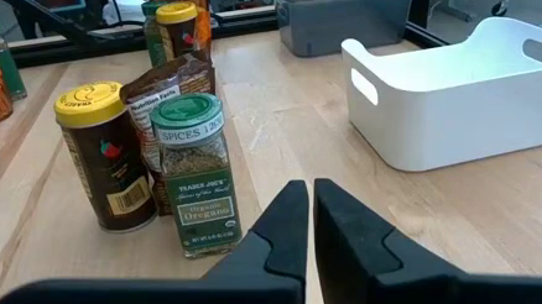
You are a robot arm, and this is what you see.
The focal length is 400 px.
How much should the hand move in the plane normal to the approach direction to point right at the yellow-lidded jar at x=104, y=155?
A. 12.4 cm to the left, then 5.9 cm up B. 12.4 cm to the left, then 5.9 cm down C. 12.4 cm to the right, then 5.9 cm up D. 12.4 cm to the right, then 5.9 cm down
B
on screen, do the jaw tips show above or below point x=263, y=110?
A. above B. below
B
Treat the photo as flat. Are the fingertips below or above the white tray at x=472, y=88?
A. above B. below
B
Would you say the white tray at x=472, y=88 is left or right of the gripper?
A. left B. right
B
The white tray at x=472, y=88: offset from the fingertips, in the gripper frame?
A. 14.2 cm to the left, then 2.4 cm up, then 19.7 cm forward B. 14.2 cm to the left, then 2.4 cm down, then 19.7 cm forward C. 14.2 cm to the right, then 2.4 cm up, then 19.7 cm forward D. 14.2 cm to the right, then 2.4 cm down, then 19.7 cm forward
D
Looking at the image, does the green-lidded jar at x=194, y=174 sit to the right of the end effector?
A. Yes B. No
B
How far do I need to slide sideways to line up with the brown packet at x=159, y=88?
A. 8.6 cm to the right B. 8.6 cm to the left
B
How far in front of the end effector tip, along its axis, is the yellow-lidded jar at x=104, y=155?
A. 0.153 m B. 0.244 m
A
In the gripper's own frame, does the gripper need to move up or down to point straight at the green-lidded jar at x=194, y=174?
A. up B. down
B
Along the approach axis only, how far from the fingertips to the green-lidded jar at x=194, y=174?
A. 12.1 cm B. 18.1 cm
A
